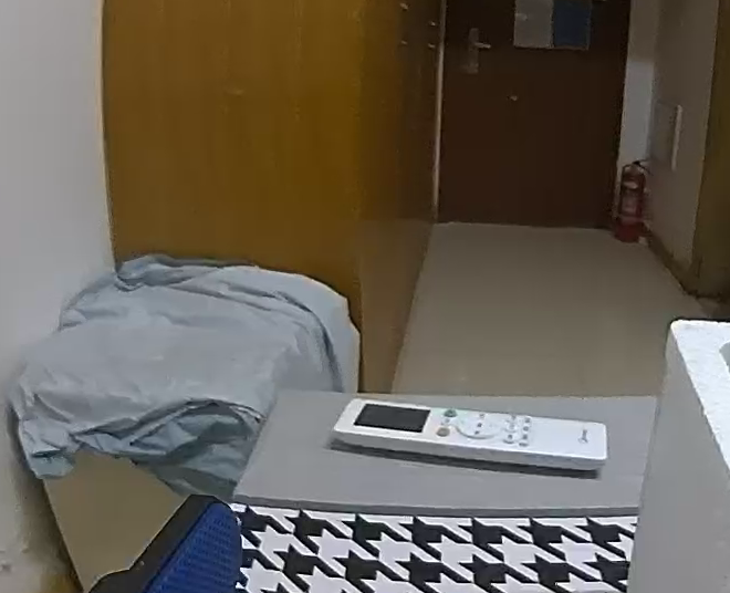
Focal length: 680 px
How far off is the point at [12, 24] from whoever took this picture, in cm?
Close to 104.0 cm.
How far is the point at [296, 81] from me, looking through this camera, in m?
1.334 m from the camera.
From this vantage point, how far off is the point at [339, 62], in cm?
About 131.0 cm from the camera.
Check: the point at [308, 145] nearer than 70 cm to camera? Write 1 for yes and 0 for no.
0
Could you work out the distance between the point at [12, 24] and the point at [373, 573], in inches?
Best guess: 44.6 in.
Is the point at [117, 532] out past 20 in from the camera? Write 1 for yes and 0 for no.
1
